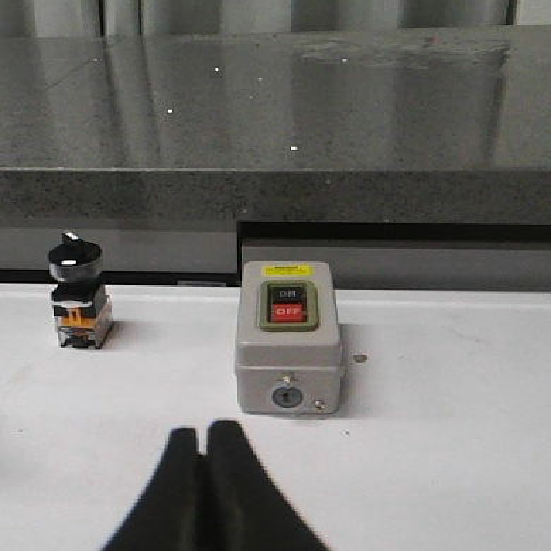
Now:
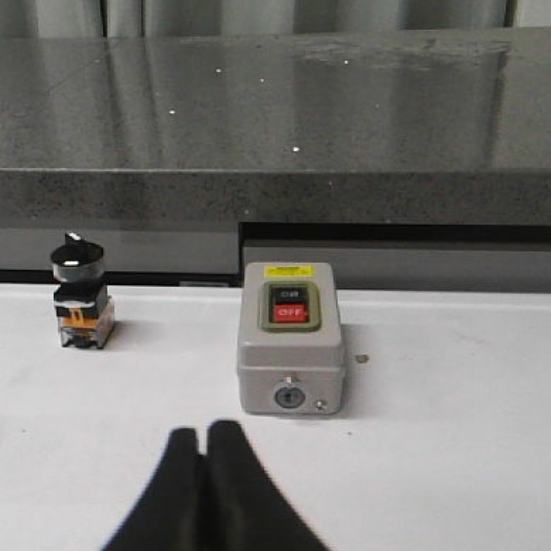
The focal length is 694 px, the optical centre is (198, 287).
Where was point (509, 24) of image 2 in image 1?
[509, 23]
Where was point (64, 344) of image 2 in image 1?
[61, 343]
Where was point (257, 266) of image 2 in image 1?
[255, 265]
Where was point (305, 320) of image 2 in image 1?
[303, 319]
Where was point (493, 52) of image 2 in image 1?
[492, 51]
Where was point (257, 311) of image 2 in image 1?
[255, 310]
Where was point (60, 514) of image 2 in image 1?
[57, 515]
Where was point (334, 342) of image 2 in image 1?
[332, 342]
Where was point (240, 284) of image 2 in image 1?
[238, 284]
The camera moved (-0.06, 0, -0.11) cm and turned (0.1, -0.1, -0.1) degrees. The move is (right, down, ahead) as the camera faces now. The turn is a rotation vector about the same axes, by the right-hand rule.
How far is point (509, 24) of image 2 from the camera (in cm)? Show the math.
In image 1: (509, 23)
Lens distortion: small
Corrected for the turn = (509, 23) rotated by (-0.1, 0.1, 0.1) degrees = (511, 25)
Disparity in x = 511 - 509 = 2 px, too small to triangulate
Depth by eye ≈ 102.7 cm
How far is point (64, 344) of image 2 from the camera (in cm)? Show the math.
In image 1: (61, 343)
Lens distortion: small
Corrected for the turn = (61, 343) rotated by (-0.1, 0.1, 0.1) degrees = (62, 344)
Disparity in x = 62 - 64 = -2 px, too small to triangulate
Depth by eye ≈ 47.1 cm
